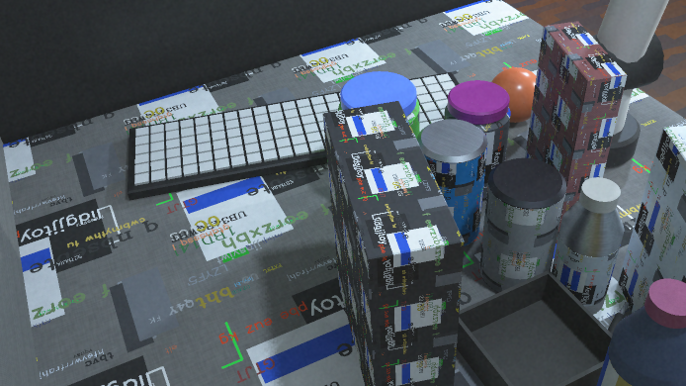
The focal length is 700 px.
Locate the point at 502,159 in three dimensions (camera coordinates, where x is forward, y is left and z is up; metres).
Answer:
(0.742, -0.169, 0.035)

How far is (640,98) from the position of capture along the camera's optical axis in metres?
0.891

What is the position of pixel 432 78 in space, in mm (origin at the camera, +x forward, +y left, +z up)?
(924, -119, 152)

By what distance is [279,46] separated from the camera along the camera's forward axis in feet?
3.306

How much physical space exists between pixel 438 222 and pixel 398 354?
4.44 inches

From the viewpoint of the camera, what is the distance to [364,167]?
498mm

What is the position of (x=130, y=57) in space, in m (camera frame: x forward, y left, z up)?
(0.917, 0.283, 0.180)

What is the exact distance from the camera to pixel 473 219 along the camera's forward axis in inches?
27.36

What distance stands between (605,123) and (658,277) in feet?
0.455

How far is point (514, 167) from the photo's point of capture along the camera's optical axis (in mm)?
620

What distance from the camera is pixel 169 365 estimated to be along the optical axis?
63.1 centimetres

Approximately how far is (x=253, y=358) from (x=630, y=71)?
475mm

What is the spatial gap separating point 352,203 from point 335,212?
121 millimetres

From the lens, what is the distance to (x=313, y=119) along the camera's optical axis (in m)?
0.873

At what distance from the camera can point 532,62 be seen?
969mm

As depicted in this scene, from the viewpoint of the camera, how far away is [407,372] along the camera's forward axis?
0.522m

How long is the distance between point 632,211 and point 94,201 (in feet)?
1.965
